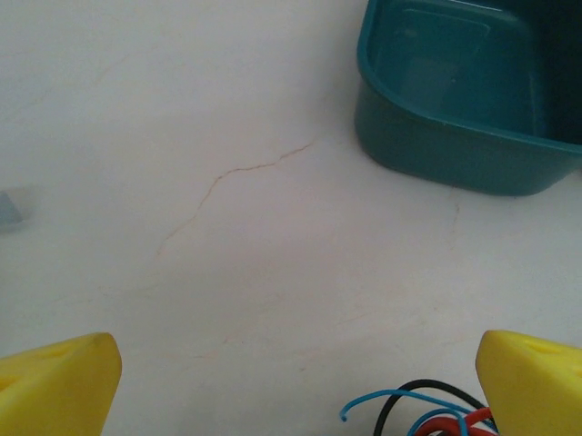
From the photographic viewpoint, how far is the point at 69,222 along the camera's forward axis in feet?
0.701

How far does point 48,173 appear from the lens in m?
0.229

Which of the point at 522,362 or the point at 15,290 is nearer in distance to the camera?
the point at 522,362

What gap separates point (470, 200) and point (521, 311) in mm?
75

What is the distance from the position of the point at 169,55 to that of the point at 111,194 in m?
0.136

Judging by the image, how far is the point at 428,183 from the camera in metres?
0.242

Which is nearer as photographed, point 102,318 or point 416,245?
point 102,318

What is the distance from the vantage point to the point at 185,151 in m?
0.244

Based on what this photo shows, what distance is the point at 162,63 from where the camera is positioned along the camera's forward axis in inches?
11.26

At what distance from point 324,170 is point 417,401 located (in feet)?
0.478

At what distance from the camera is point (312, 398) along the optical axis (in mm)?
175

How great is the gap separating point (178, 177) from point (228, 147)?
4.0cm

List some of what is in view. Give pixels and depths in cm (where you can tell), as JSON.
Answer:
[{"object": "cables", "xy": [427, 413]}, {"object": "worktop", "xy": [226, 226], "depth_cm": 21.8}]

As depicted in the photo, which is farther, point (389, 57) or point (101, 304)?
point (389, 57)

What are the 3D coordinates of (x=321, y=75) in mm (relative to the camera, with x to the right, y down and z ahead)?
(24, -114, 288)

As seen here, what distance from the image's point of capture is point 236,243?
21.3cm

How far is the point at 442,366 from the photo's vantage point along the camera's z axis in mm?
185

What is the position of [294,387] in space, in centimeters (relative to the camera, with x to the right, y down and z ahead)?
(0.1, 8.5, 17.7)
